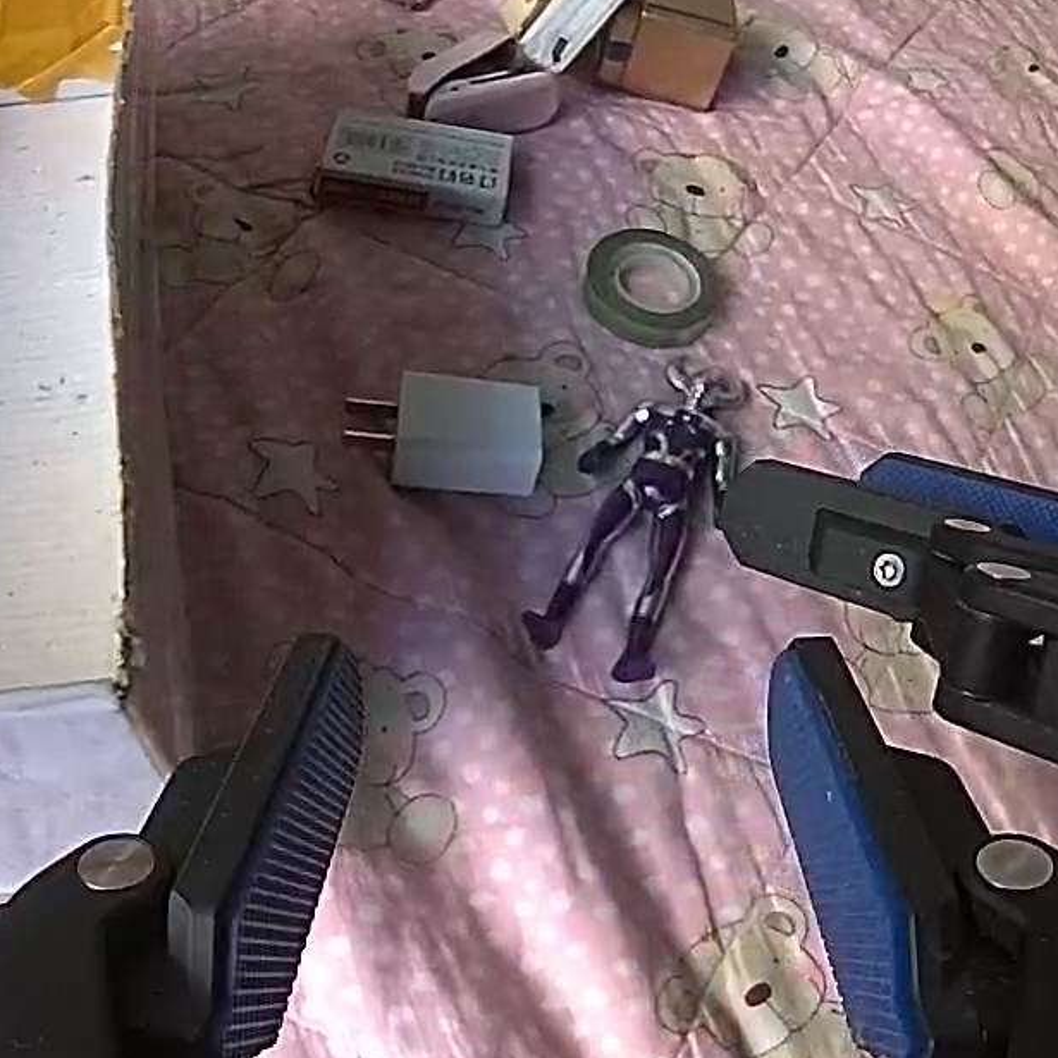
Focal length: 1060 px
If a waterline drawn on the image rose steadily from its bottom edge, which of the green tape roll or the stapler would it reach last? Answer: the stapler
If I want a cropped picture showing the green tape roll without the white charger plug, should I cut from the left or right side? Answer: left
